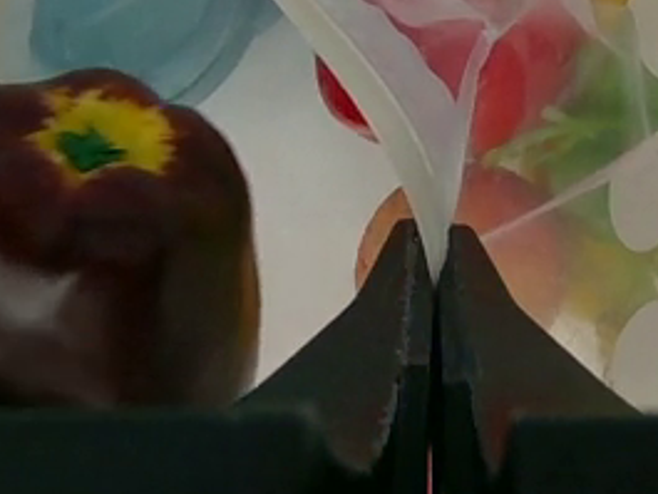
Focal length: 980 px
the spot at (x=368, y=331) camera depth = 0.101 m
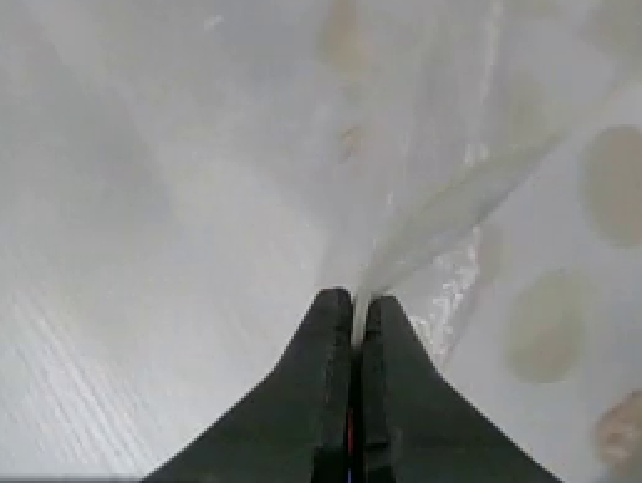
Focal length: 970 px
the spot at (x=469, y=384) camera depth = 0.458 m
